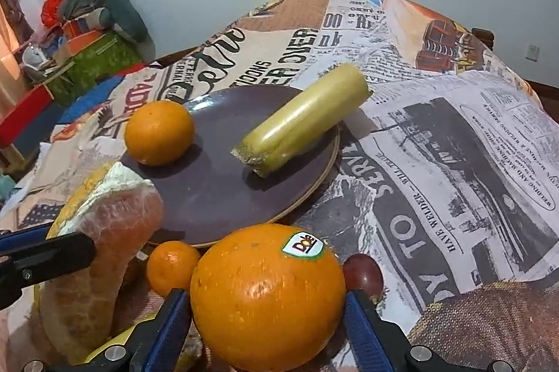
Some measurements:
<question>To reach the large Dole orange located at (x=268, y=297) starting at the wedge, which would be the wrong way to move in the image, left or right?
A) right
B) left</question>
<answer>B)</answer>
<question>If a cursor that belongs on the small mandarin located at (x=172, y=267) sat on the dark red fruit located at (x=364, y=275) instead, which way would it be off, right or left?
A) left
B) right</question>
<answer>B)</answer>
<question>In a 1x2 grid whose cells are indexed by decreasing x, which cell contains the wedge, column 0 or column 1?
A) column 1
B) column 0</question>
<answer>A)</answer>
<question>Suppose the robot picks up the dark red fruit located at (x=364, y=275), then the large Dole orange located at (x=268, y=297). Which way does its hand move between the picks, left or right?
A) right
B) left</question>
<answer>B)</answer>
